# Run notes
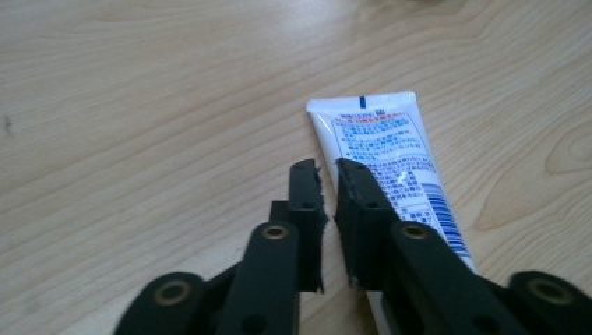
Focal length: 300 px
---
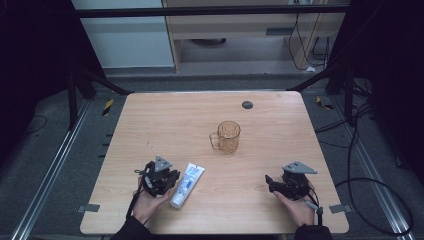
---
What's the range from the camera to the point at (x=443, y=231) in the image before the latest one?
The depth is 0.104 metres.
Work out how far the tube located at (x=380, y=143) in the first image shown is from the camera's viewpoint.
Somewhere near 0.147 metres.
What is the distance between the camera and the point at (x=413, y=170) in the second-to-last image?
0.129 metres.
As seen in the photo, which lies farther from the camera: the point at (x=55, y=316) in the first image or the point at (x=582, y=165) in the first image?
The point at (x=582, y=165) in the first image, by depth.
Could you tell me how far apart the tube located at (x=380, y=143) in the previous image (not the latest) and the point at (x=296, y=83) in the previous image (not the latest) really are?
0.067 metres or so.
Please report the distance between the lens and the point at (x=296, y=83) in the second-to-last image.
About 0.182 metres.
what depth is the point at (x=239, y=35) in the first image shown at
Close to 0.199 metres.
